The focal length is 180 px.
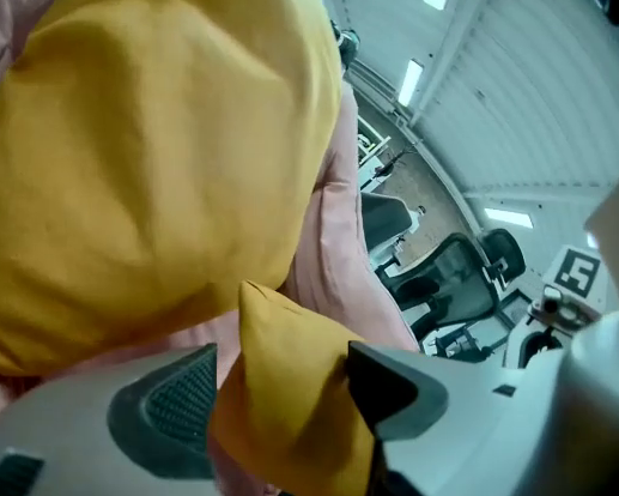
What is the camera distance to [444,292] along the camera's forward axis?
0.937m

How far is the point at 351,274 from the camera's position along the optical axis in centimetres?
31.1

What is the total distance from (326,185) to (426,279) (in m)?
0.933

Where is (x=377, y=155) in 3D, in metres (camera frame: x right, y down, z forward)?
(1.535, -2.036, 3.718)

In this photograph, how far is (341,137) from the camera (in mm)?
361

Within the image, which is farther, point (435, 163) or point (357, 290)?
point (435, 163)

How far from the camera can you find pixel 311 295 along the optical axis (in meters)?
0.304

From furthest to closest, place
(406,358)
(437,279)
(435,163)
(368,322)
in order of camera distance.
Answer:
(435,163), (437,279), (368,322), (406,358)

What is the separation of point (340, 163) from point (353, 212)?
0.107 metres

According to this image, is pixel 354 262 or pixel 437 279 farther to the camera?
pixel 437 279

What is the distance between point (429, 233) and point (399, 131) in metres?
2.466

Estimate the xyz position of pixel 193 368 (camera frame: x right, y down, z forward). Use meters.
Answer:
(-0.046, 0.050, 0.056)

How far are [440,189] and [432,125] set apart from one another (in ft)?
4.818

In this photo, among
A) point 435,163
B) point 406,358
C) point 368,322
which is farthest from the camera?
point 435,163

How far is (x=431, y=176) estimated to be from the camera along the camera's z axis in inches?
148.91

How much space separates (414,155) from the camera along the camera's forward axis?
3.744 meters

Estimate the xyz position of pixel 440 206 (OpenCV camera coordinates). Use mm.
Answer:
(3118, -990, 3888)

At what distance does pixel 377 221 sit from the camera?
34.05 inches

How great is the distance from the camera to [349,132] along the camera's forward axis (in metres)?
0.376

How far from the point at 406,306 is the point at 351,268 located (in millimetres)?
898

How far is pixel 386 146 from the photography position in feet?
12.175

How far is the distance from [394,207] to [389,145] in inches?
155.95
